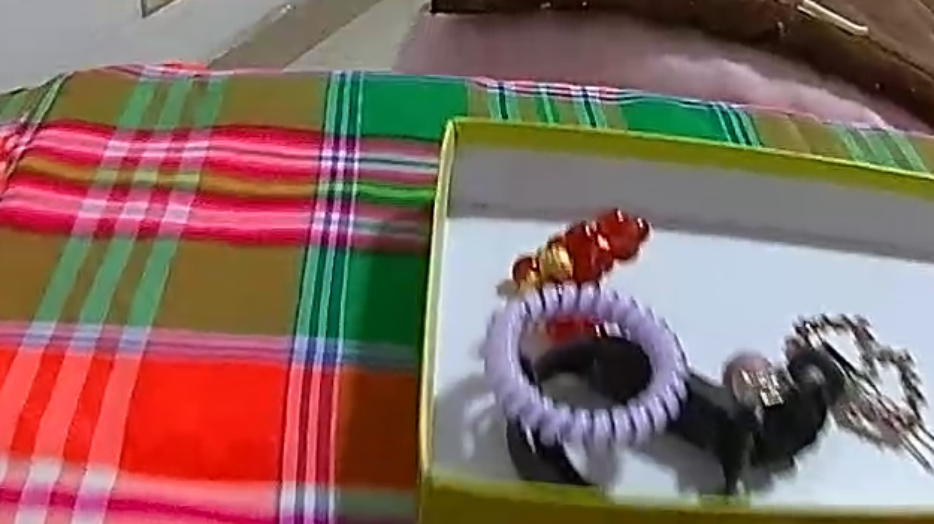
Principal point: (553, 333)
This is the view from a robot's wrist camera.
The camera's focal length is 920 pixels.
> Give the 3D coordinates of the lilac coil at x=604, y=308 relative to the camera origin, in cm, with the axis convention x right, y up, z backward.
(1.6, 1.4, -24.5)
